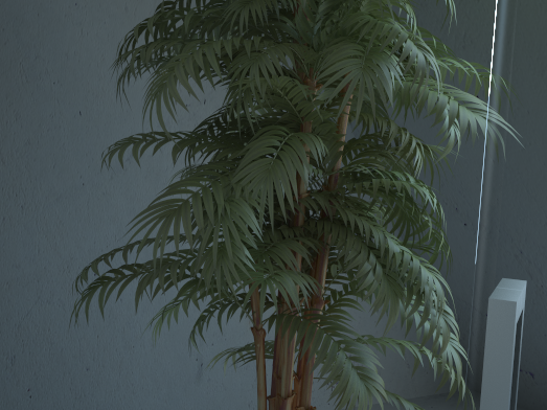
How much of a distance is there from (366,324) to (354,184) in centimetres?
171

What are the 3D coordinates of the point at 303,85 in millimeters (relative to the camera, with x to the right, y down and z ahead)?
(62, -244, 1877)

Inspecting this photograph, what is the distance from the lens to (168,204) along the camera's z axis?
1784mm

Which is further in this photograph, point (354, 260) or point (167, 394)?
point (167, 394)

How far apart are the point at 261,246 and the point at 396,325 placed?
1.98m

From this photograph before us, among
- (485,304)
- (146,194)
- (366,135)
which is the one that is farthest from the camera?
(146,194)

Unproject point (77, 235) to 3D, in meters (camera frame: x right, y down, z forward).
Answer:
(-0.62, 0.10, 2.96)

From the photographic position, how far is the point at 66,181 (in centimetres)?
292

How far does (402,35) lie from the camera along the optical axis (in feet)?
5.63

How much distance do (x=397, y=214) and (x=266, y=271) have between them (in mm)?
438

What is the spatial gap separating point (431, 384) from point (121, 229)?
166 cm

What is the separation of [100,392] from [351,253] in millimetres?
1432

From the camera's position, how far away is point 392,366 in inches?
152

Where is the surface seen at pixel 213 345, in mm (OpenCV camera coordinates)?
(-209, 493, 3320)

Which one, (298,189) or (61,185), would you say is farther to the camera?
(61,185)

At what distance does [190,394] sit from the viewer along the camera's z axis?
10.8ft

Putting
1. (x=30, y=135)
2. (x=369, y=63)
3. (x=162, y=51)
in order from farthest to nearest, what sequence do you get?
(x=30, y=135) → (x=162, y=51) → (x=369, y=63)

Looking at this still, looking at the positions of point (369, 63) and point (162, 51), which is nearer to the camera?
point (369, 63)

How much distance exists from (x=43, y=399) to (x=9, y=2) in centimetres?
123

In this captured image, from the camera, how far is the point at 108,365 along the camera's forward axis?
10.1ft

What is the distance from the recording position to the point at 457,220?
3.45 metres

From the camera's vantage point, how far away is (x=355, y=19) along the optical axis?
5.95 feet

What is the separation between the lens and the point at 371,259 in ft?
6.38
